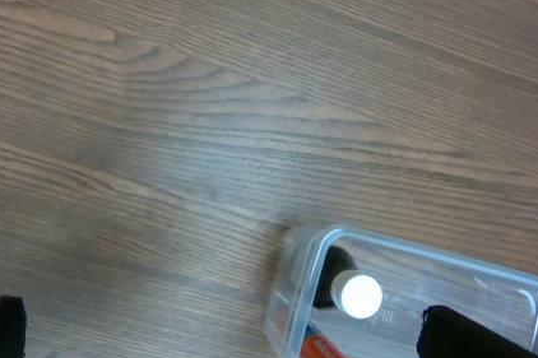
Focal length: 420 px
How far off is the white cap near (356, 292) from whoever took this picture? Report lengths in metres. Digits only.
0.280
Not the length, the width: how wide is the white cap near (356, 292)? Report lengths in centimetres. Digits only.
3.5
